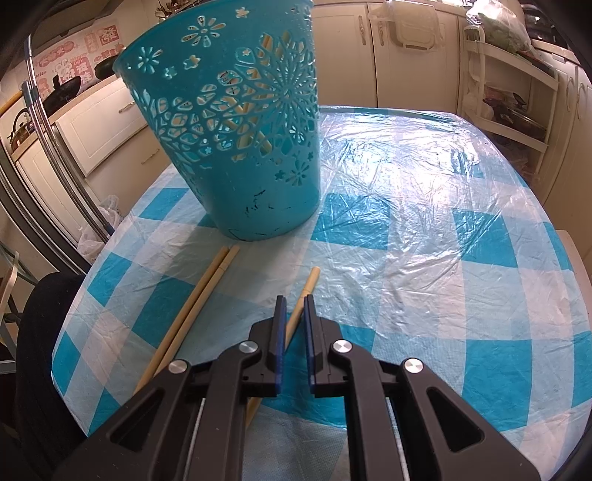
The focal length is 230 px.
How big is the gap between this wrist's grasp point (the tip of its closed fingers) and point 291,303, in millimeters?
7

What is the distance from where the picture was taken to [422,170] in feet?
0.637

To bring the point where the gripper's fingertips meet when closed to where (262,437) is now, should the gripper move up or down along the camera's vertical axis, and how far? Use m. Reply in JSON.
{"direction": "down", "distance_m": 0.059}

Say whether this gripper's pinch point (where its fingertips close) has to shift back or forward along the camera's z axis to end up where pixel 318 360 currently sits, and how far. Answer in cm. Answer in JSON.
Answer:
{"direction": "back", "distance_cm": 5.6}

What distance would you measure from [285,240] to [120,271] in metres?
0.173

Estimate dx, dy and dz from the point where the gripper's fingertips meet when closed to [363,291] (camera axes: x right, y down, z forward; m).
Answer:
(0.039, -0.011, 0.001)

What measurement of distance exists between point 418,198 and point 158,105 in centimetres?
19.7

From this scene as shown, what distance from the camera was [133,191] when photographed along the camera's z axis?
95.4 cm

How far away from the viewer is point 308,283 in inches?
5.50

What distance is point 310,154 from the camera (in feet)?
0.466

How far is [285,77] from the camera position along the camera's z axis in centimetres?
9.1

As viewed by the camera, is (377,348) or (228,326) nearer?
(377,348)

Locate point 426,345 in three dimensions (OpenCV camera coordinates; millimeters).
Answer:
(70, 53, 100)

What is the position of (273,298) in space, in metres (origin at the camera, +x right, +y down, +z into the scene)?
(-0.014, 0.031, 0.138)

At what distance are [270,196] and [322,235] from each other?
0.048 m

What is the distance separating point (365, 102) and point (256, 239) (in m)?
0.979

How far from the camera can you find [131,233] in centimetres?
21.6

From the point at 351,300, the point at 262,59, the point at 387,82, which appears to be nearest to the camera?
the point at 262,59

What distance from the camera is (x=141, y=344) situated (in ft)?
0.416

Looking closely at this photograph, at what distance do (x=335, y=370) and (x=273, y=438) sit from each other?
5.9 centimetres

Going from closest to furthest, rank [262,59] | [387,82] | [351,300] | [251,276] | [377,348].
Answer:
[262,59], [377,348], [351,300], [251,276], [387,82]

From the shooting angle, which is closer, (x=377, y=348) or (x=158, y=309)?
(x=377, y=348)

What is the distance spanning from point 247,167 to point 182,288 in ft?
0.335

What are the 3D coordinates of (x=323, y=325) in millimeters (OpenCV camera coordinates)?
(12, 34, 95)

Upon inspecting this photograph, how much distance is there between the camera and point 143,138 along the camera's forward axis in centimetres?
91.0

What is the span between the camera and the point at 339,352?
0.074 m

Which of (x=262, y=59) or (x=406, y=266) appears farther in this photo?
(x=406, y=266)
